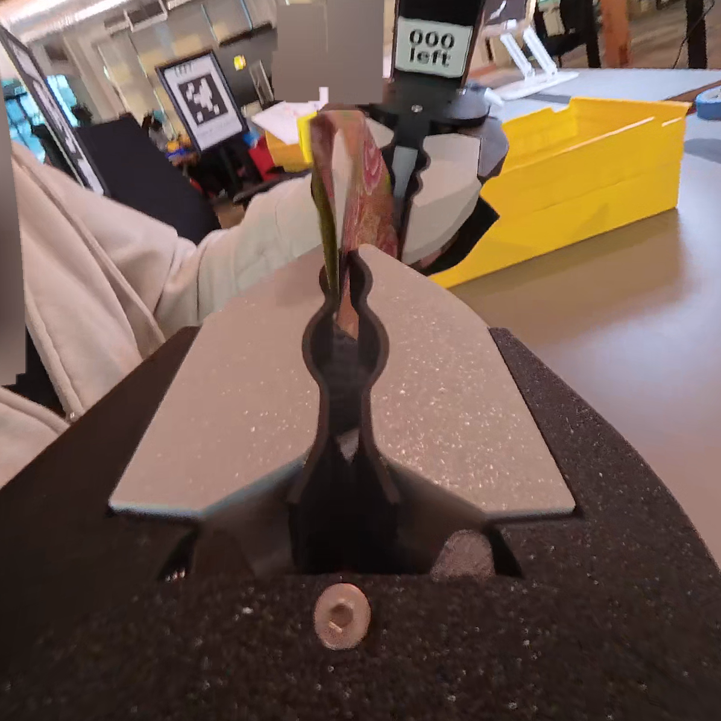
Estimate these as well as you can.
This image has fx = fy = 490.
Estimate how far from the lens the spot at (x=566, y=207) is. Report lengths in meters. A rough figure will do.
The camera is 0.47 meters from the spot at (x=566, y=207).

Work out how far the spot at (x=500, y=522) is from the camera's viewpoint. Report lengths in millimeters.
Somewhere near 68 millimeters.

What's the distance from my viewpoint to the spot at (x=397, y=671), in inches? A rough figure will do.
I'd estimate 2 inches.

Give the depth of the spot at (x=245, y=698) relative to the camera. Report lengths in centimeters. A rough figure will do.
Estimated at 5 centimeters.

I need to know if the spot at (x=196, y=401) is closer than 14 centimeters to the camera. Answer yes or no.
yes

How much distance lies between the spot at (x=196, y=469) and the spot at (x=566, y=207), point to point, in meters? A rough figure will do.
Just about 0.49 meters.

